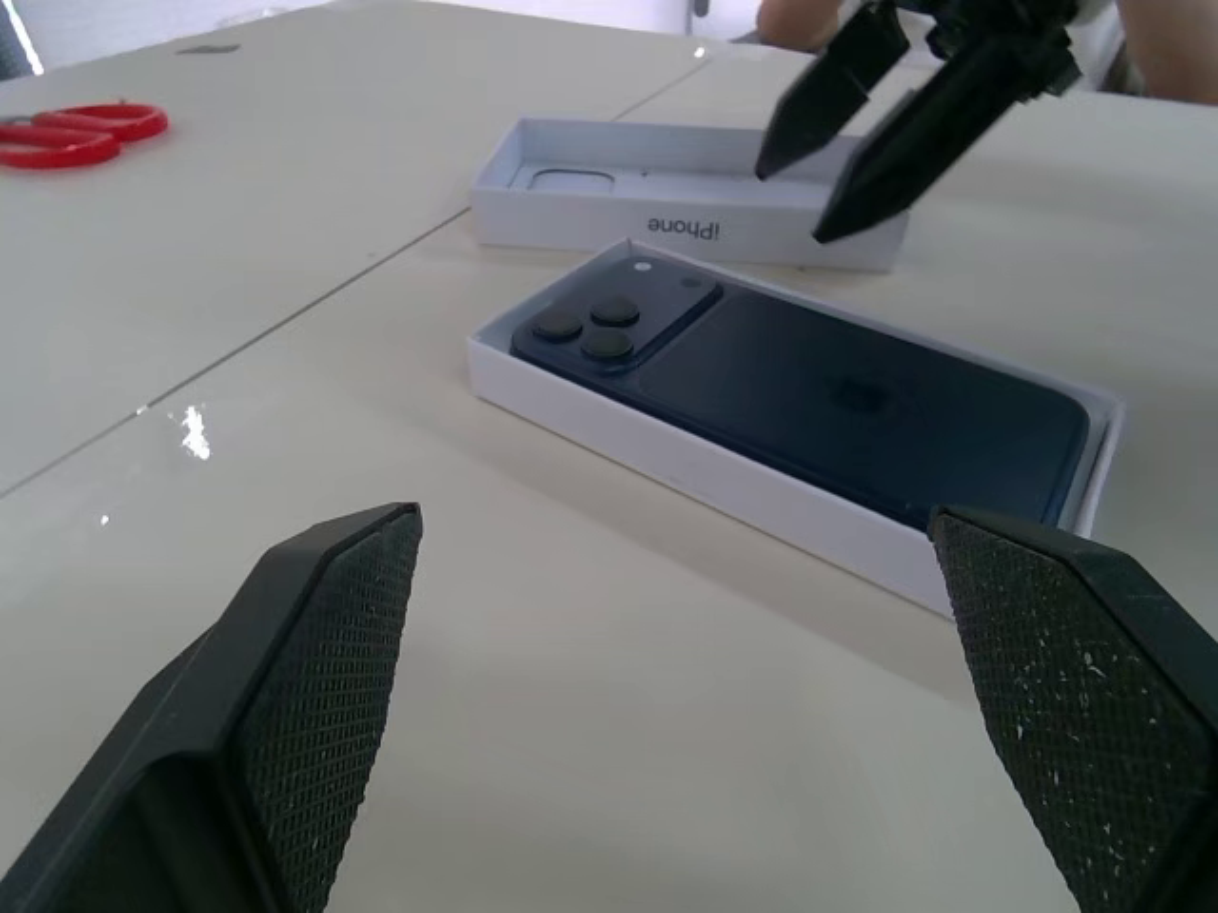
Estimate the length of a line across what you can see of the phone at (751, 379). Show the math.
Real span ≈ 15.8 cm
Endpoints: (541, 310), (1070, 486)
Span in the image = √((1070 − 541)² + (486 − 310)²) = 558 px
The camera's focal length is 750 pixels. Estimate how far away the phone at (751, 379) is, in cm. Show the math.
Distance from the camera = focal length × real span / span in the image = 750 × 15.8 / 558 = 21.2 cm
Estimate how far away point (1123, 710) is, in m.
0.065
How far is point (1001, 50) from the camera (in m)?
0.220
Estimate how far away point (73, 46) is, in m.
0.811
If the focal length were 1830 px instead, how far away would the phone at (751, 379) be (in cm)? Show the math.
Distance from the camera = focal length × real span / span in the image = 1830 × 15.8 / 558 = 51.8 cm
